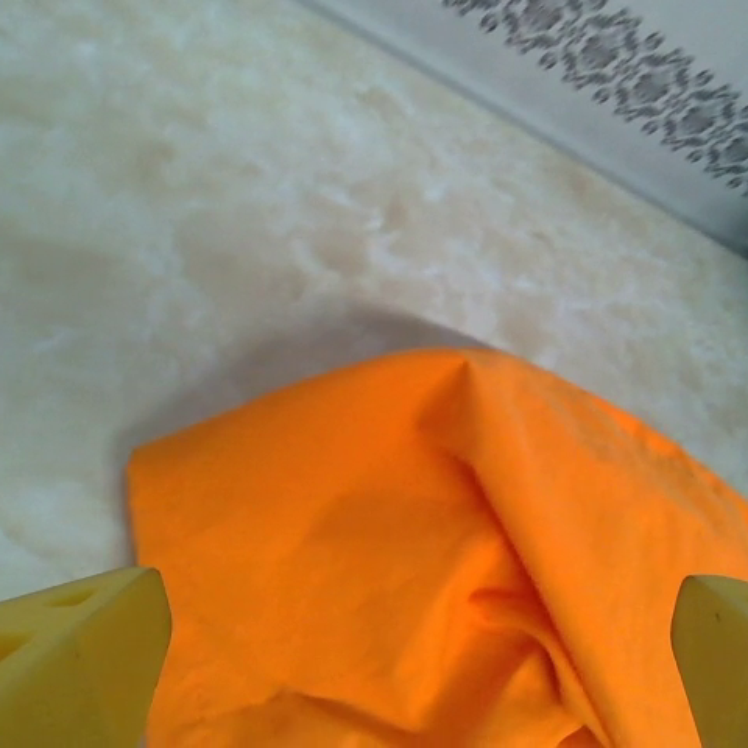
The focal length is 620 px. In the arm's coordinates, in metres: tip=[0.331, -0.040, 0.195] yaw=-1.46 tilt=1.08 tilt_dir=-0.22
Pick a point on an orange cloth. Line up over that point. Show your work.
Orange cloth: at (418, 549)
Spot straight below the gripper: (167, 677)
Gap right in the picture ≈ 0.087 m
Gap up in the picture ≈ 0.053 m
Picture right, in the arm's axes = (cos(yaw), sin(yaw)) = (cos(-1.46), sin(-1.46)) = (0.111, -0.994)
Picture up, in the arm's axes = (-sin(yaw), cos(yaw)) = (0.994, 0.111)
Move = gap right · picture right + gap up · picture up = 0.087 · (0.111, -0.994) + 0.053 · (0.994, 0.111) = (0.062, -0.081) m
New position = tip + move = (0.331, -0.040) + (0.062, -0.081) = (0.393, -0.121) m
Length of the move = √(0.062² + (-0.081)²) = 0.102 m
Lined up before the move (within 0.02 m)? 0.102 ≥ 0.02, so no
